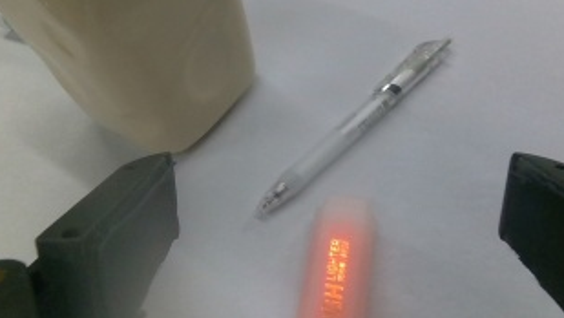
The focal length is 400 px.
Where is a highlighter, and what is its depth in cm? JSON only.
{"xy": [336, 286], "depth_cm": 14.7}
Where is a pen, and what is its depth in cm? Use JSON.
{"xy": [415, 68], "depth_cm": 21.7}
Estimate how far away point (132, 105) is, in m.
0.164
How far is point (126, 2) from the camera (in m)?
0.134
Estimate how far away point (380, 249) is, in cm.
16.8
